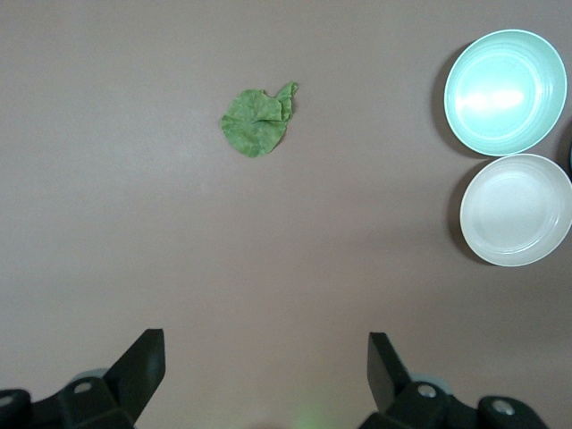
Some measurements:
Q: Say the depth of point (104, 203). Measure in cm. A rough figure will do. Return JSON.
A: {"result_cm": 63}
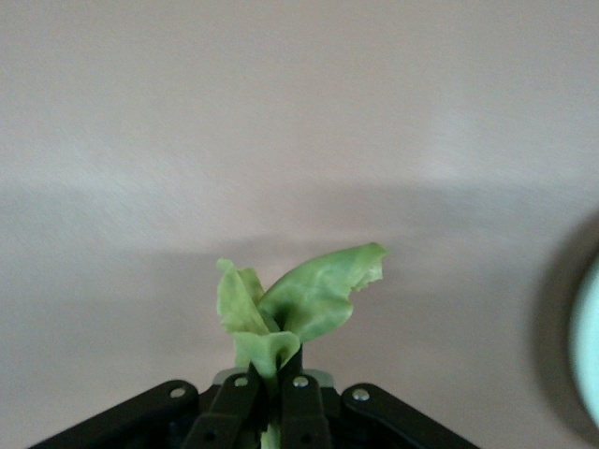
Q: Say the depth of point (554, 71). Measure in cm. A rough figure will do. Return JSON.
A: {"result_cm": 24}
